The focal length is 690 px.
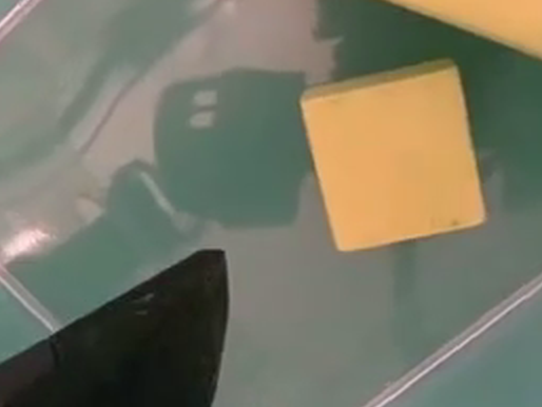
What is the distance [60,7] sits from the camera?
0.477 ft

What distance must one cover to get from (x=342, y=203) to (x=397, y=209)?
0.011m

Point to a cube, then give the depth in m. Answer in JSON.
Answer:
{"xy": [393, 159], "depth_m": 0.127}

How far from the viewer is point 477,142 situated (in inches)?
5.52

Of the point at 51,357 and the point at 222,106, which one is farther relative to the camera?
the point at 222,106

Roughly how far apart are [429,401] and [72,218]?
9.1cm

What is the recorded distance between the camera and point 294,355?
16.0 cm

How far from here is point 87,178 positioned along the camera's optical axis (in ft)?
0.510

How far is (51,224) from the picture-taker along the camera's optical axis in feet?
0.523

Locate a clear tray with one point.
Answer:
(106,159)

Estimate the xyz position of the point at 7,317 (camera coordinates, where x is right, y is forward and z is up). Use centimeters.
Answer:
(-5.9, 16.6, -2.6)

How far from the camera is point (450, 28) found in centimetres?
13.5

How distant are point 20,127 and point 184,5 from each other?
45 mm

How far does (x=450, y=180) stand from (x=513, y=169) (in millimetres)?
24

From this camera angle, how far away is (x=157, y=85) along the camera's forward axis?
0.483 feet

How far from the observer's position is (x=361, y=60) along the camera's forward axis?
139 millimetres

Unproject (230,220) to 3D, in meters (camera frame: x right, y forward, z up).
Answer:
(-0.008, 0.153, -0.004)

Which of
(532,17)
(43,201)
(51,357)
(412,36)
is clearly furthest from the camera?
(43,201)

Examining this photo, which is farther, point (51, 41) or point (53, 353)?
point (51, 41)
